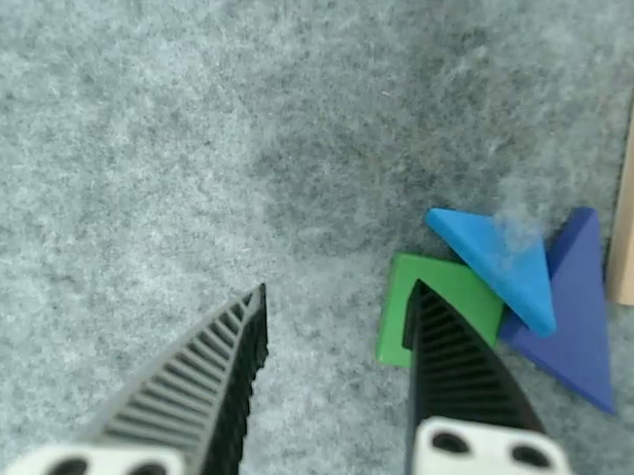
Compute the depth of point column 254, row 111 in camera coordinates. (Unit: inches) ~5.5 in
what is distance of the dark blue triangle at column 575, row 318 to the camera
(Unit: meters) ~0.137 m
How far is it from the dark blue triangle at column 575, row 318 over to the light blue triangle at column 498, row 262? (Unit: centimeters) ~3.0 cm
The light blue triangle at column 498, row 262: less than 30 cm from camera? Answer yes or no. yes
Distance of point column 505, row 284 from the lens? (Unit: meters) ~0.131 m
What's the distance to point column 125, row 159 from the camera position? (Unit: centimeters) ~14.3 cm
